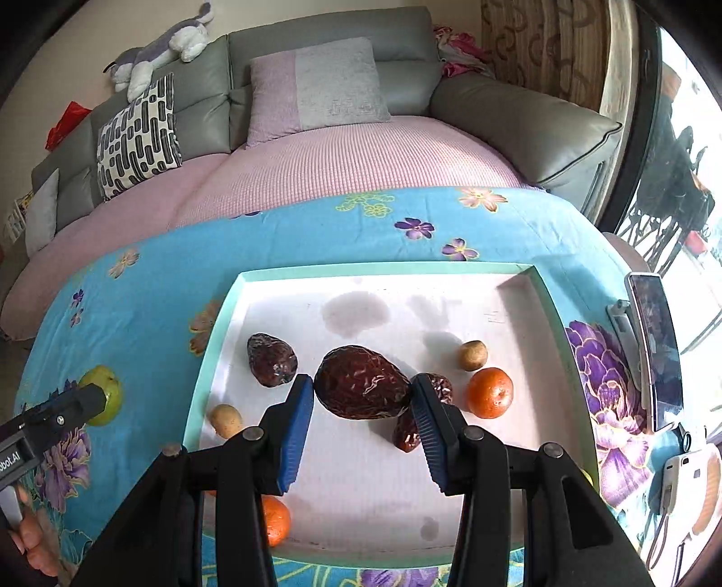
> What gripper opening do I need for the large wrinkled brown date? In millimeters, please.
About 41 millimetres
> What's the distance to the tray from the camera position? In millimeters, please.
About 221 millimetres
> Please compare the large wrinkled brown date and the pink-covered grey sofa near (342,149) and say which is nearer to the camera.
The large wrinkled brown date
